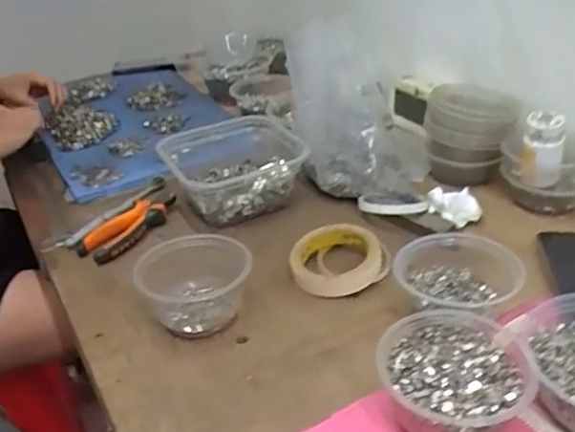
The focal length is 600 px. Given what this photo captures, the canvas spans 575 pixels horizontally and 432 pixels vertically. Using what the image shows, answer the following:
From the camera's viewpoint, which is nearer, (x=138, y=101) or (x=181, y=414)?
(x=181, y=414)

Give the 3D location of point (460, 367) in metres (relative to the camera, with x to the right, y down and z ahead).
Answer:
(0.132, 0.115, 0.456)

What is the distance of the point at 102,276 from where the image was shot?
69.3cm

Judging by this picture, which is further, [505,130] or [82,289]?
[505,130]

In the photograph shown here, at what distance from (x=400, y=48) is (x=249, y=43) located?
39.0 cm

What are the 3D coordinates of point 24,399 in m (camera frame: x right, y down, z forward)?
(-0.483, 0.337, 1.100)

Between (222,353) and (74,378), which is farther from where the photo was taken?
(74,378)

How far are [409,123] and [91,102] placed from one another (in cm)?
62.2

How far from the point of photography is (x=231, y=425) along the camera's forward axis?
1.677 feet

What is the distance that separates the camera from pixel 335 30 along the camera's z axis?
0.769 meters

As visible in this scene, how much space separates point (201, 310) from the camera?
0.603 m

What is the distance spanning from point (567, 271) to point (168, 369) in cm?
47.1

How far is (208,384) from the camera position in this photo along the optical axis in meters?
0.547

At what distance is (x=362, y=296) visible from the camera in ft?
2.066

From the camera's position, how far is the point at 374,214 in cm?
73.2

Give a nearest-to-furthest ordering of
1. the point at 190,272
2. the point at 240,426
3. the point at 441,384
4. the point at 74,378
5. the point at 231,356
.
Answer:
1. the point at 441,384
2. the point at 240,426
3. the point at 231,356
4. the point at 190,272
5. the point at 74,378

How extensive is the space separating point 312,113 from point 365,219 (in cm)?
20.0

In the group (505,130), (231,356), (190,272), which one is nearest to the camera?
(231,356)

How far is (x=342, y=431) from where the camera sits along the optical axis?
0.473m

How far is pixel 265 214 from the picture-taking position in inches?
30.93

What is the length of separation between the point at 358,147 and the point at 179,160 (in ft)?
0.898

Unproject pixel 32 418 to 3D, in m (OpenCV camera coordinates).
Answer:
(-0.469, 0.372, 1.105)

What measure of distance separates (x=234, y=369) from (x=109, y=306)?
165 millimetres
